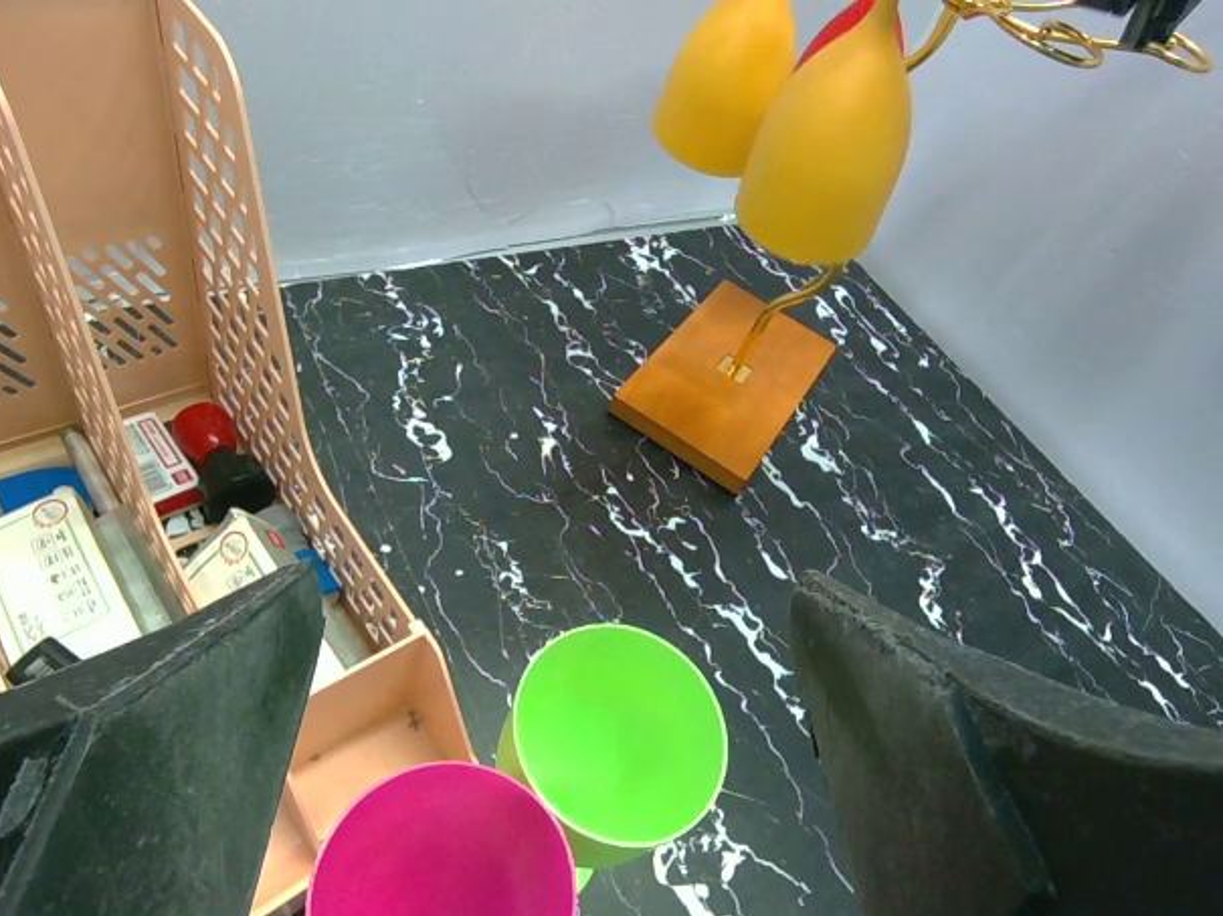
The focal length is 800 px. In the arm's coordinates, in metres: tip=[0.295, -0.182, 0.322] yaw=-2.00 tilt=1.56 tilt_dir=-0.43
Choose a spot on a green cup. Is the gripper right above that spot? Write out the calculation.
Green cup: at (613, 737)
Going straight down, the gripper lands at: (419, 869)
Offset right in the picture: about 0.074 m
Offset up in the picture: about 0.054 m
Picture right, in the arm's axes = (cos(yaw), sin(yaw)) = (cos(-2.00), sin(-2.00)) = (-0.416, -0.909)
Picture up, in the arm's axes = (-sin(yaw), cos(yaw)) = (0.909, -0.416)
Move = offset right * picture right + offset up * picture up = 0.074 * (-0.416, -0.909) + 0.054 * (0.909, -0.416) = (0.018, -0.090) m
New position = tip + move = (0.295, -0.182) + (0.018, -0.090) = (0.313, -0.272) m
Distance to move = sqrt(0.018^2 + (-0.090)^2) = 0.092 m
Lined up (within 0.02 m)? 0.092 >= 0.02, so no
